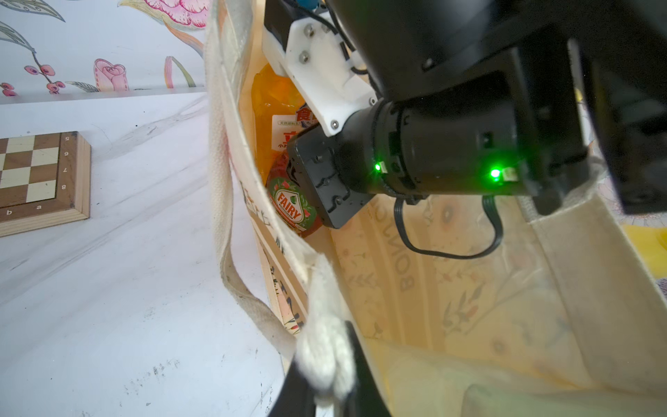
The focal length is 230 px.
Is it a move to the right to line the TCP up with the chessboard at column 56, row 196? Answer: No
How far away along the pointing direction is the chessboard at column 56, row 196 from the gripper fingertips, in cm? Round it. Answer: 20 cm
